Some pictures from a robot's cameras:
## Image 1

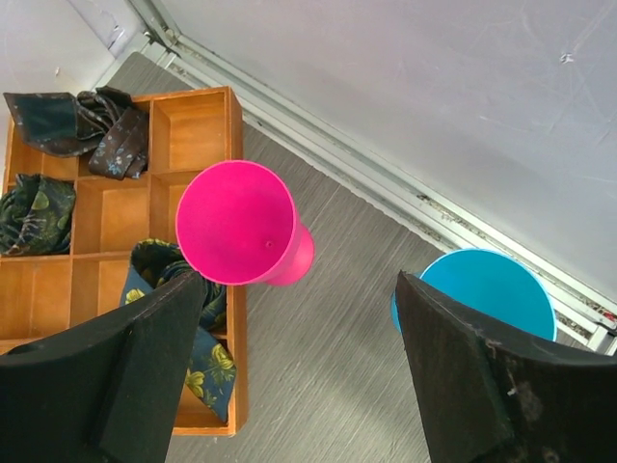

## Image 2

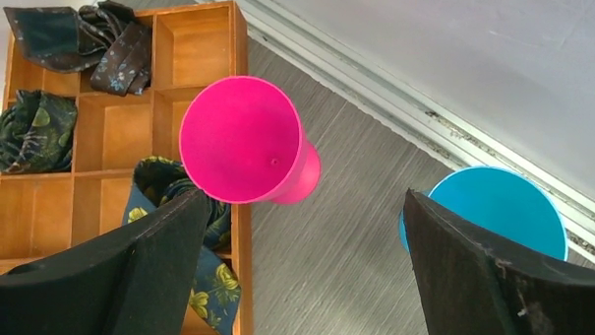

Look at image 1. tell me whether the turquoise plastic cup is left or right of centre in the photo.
Right.
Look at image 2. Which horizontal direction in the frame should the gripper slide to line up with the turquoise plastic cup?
Right.
